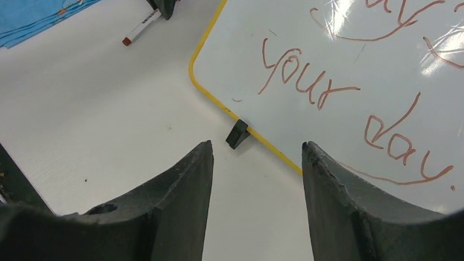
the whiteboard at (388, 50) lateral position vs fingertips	Right 11.9 centimetres.
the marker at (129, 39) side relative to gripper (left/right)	Left.
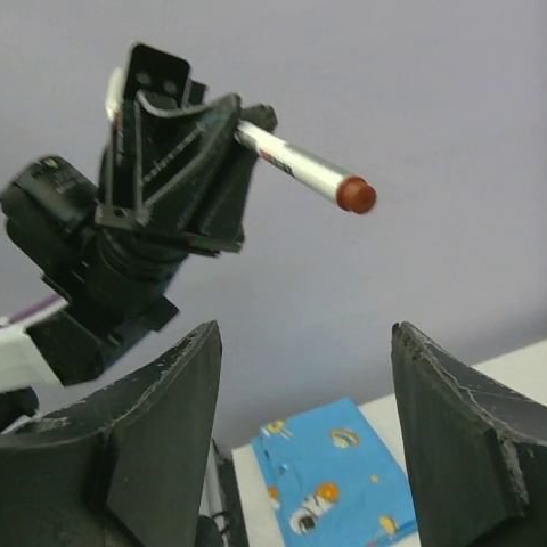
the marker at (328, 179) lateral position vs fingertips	Right 0.7 centimetres.
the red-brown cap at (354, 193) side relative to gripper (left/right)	Right.
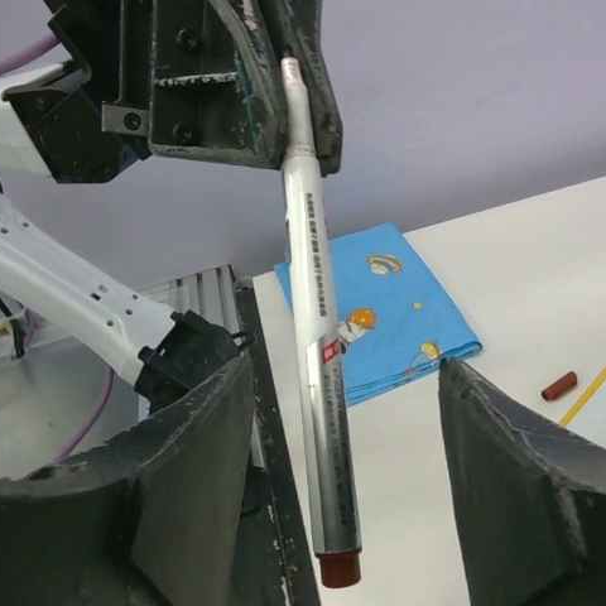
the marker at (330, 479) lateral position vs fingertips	Left 0.3 centimetres.
